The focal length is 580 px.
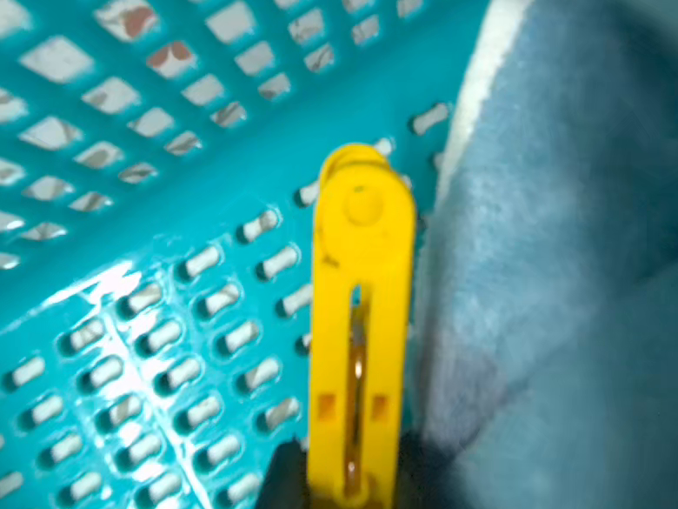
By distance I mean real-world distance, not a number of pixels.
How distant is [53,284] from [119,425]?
3.3cm

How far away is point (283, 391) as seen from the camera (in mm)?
136

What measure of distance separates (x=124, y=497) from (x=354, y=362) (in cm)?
8.1

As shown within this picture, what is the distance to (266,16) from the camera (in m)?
0.092

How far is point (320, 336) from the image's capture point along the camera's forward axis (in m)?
0.084

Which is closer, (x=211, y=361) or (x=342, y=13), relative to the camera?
(x=342, y=13)

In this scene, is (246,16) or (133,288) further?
(133,288)

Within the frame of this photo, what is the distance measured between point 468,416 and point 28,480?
0.344 ft

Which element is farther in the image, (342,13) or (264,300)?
(264,300)

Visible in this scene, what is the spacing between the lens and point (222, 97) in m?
0.108

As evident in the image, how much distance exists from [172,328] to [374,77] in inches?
2.74

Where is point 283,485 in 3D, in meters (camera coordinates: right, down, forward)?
(-0.008, 0.029, 0.089)

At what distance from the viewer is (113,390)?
0.138m

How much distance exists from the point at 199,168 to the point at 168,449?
59 millimetres

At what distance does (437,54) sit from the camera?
12.6 cm

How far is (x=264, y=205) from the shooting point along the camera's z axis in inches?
5.20

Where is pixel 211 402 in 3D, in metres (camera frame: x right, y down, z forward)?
(-0.029, 0.030, 0.139)

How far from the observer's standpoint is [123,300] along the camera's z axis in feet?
0.446

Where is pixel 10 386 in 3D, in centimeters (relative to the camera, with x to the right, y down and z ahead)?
(-7.5, 2.7, 14.1)

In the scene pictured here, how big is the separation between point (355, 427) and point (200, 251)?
0.062 meters

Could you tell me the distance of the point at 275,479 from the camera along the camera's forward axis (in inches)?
3.54
